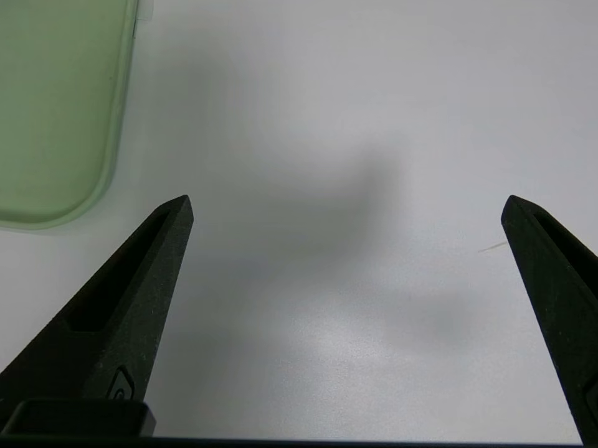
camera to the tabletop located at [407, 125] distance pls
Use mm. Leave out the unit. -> 211
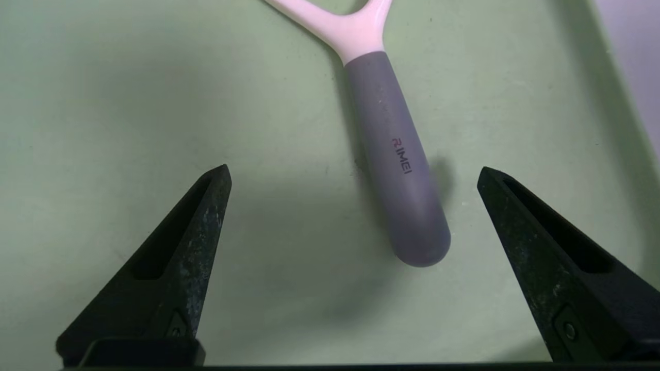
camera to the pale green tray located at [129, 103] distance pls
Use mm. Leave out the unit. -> 142
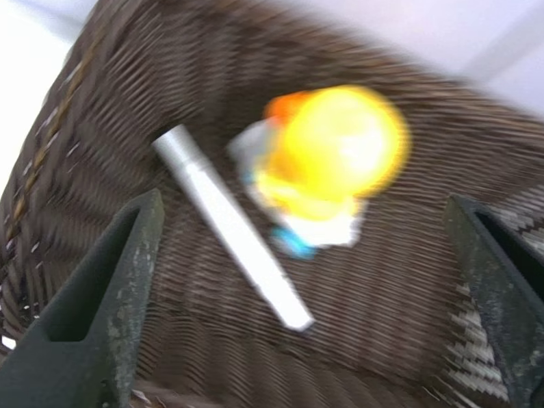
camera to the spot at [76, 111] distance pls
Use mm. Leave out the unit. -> 206
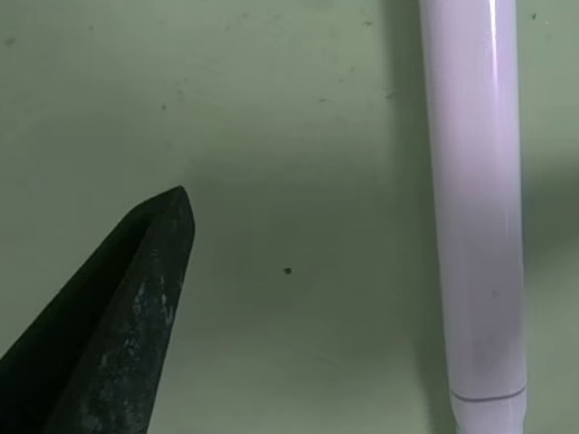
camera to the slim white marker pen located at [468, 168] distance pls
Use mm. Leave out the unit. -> 123
